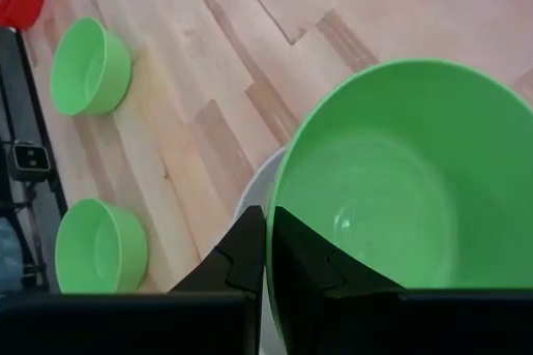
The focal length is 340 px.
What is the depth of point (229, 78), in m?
0.32
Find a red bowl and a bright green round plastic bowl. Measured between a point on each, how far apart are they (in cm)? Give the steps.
Red bowl: pixel (19, 16), depth ≈ 55.7 cm
Bright green round plastic bowl: pixel (77, 72), depth ≈ 44.8 cm
Offset in the image plane ≈ 19.6 cm
Depth offset = 55.7 − 44.8 = 10.9 cm
Straight-line distance = √(offset in the image plane² + depth offset²) = √(19.6² + 10.9²) = 22.4 cm
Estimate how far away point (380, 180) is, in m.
0.14
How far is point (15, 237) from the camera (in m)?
2.15
